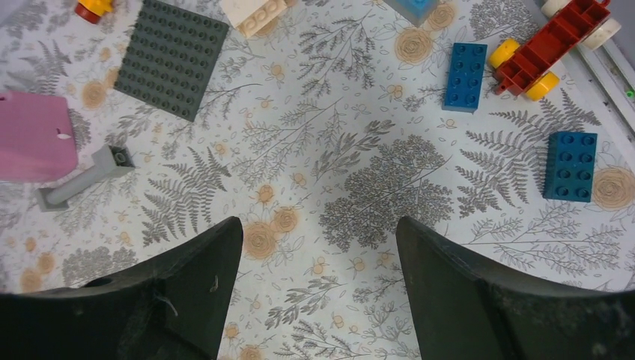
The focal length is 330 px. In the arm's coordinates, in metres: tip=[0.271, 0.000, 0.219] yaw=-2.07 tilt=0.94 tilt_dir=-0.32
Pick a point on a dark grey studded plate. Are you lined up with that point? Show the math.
Dark grey studded plate: pixel (177, 39)
Going straight down, the gripper lands at: (368, 207)
Error right in the image ≈ -0.236 m
Error up in the image ≈ 0.212 m
Image right, in the arm's axes = (cos(yaw), sin(yaw)) = (cos(-2.07), sin(-2.07)) = (-0.479, -0.878)
Image up, in the arm's axes = (-sin(yaw), cos(yaw)) = (0.878, -0.479)
Move = error right · image right + error up · image up = -0.236 · (-0.479, -0.878) + 0.212 · (0.878, -0.479) = (0.299, 0.106) m
Target = tip + move = (0.271, 0.000) + (0.299, 0.106) = (0.570, 0.106) m
Distance to move = √(0.299² + 0.106²) = 0.317 m
Lined up (within 0.02 m)? 0.317 ≥ 0.02, so no
